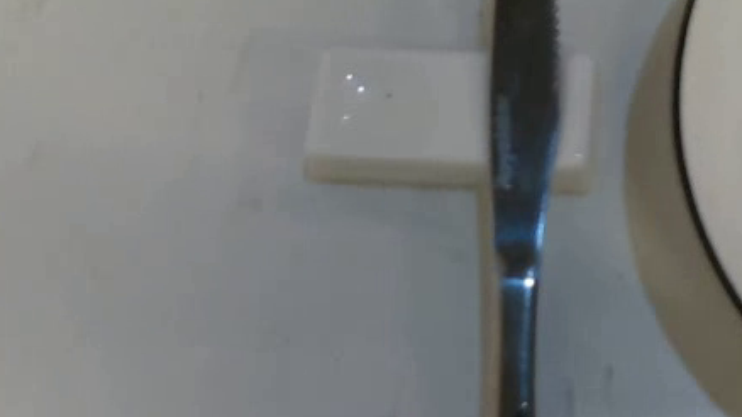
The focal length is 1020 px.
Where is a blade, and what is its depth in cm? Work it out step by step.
Position in the image: (527, 17)
Opposite edges: (492, 63), (558, 63)
Size in the image = 558 − 492 = 66 px
Physical size ≈ 1.8 cm
Depth = focal length × physical size ÷ size in the image = 1020 × 1.8 ÷ 66 = 27.8 cm
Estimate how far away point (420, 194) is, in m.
0.275
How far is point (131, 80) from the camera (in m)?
0.296
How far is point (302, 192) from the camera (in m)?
0.280
